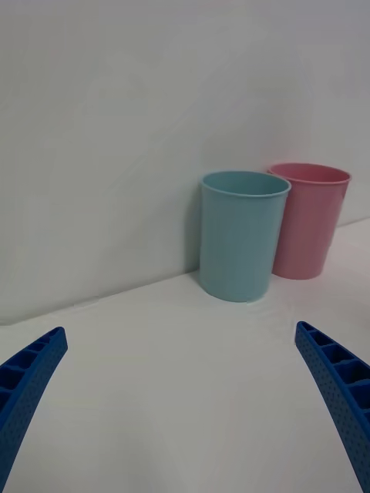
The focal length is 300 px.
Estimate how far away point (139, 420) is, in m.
0.38
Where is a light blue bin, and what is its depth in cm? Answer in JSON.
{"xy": [240, 223], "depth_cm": 51.8}
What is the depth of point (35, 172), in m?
0.47
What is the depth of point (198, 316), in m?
0.56
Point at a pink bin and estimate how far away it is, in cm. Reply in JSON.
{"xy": [314, 204], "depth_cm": 58.7}
